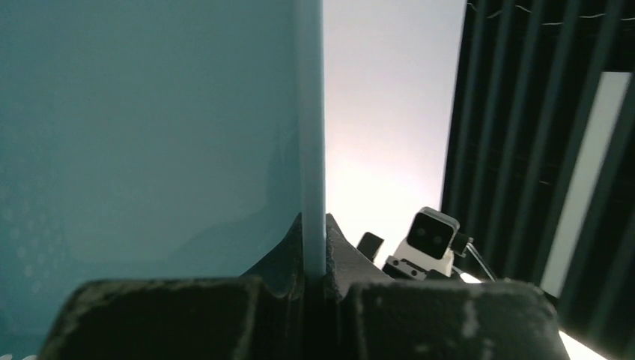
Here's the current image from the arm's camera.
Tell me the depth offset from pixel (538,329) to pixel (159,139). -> 0.132 m
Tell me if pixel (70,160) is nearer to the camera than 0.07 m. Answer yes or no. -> no
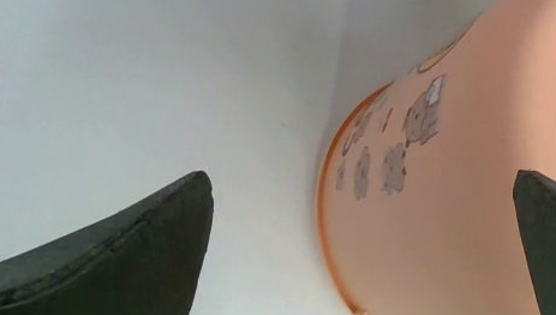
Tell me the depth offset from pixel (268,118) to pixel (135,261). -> -0.308 m
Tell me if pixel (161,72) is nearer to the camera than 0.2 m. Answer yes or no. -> no
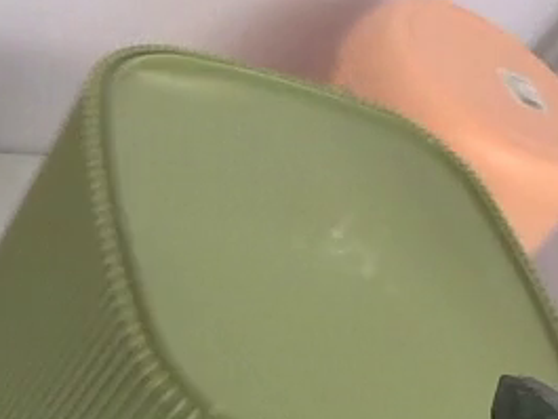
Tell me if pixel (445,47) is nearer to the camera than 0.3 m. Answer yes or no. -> no
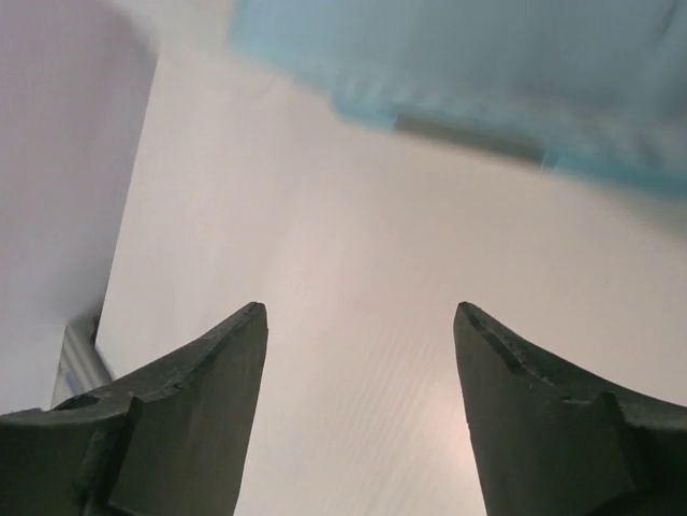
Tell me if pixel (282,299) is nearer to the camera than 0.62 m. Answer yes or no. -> yes
